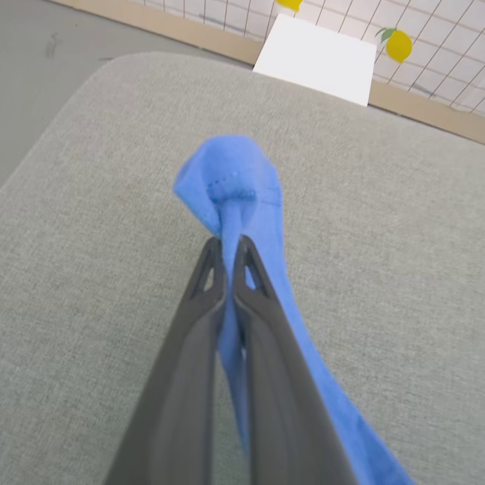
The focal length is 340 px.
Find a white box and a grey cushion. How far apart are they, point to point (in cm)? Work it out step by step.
White box: pixel (318, 57), depth ≈ 66.2 cm
Grey cushion: pixel (50, 298), depth ≈ 20.0 cm
Difference across the image ≈ 47.2 cm
Depth difference = 66.2 - 20.0 = 46.2 cm
Distance = sqrt(difference across the image^2 + depth difference^2) = sqrt(47.2^2 + 46.2^2) = 66.0 cm
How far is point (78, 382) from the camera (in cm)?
17.9
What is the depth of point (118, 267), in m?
0.208
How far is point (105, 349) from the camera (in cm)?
18.6
